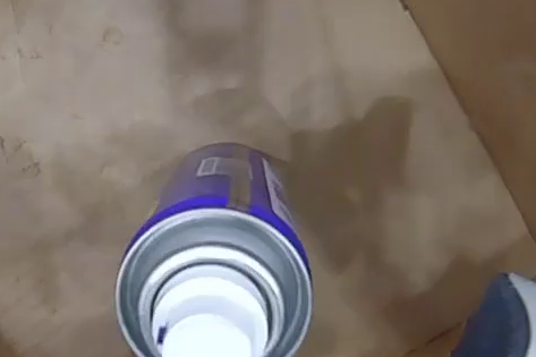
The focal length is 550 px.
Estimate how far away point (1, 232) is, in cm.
21.6
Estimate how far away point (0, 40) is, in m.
0.189
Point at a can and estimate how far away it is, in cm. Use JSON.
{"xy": [215, 285], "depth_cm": 10.5}
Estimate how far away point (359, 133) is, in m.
0.197
